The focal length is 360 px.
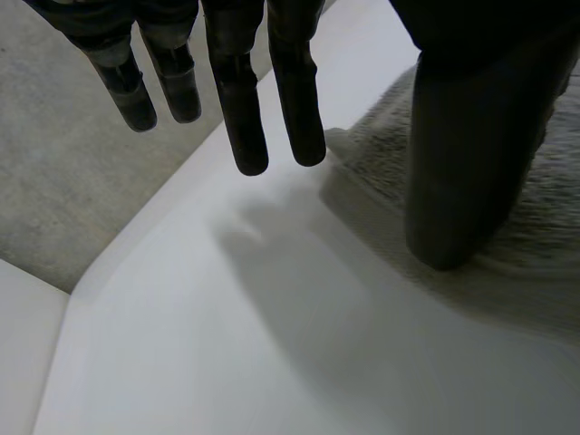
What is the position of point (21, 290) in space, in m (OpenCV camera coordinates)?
(-0.309, 0.080, 0.404)

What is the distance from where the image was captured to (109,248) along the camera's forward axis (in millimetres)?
468

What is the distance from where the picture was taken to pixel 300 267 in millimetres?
168

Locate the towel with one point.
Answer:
(544, 255)

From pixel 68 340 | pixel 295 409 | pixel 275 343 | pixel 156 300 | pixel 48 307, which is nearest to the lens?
pixel 295 409

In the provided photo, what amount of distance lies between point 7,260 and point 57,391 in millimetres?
244

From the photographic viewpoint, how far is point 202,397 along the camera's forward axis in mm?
159

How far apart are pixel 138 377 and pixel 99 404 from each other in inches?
1.65

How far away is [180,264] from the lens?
25.7cm

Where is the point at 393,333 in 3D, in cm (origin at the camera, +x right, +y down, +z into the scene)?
(3.4, 3.7, 11.8)

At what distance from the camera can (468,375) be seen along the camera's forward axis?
9.6cm

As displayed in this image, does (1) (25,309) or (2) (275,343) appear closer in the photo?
(2) (275,343)

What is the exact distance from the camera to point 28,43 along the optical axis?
387mm

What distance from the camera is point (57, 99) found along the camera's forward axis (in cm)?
41.3

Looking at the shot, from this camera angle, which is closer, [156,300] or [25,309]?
[156,300]

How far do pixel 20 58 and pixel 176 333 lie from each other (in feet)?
1.255

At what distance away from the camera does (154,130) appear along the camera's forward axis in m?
0.466

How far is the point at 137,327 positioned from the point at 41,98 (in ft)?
1.061
